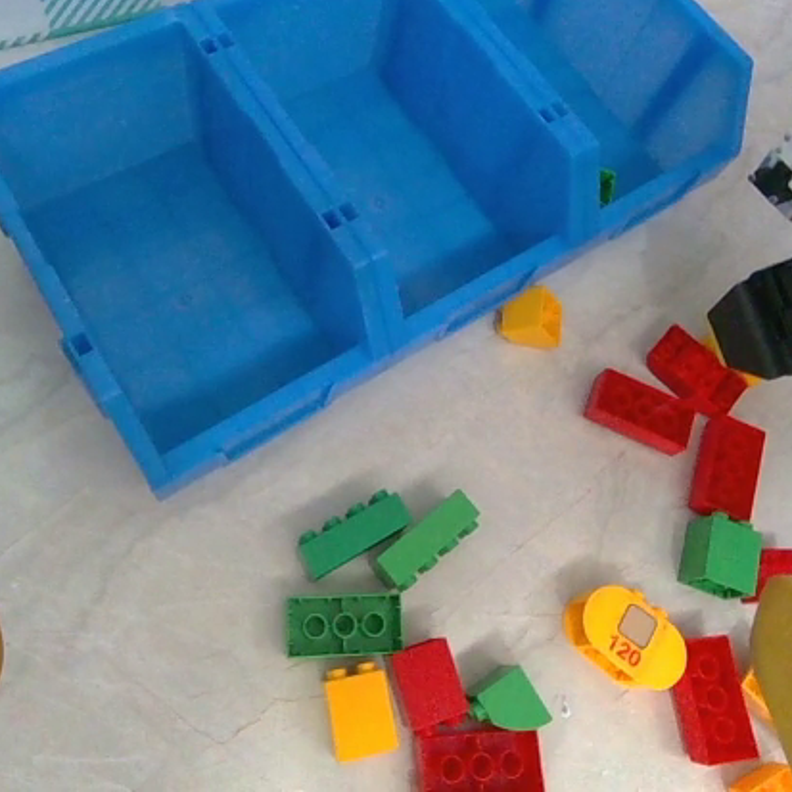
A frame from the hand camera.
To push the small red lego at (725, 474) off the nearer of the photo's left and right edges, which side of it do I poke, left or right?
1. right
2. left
2
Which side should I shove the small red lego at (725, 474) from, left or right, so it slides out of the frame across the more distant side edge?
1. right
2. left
1
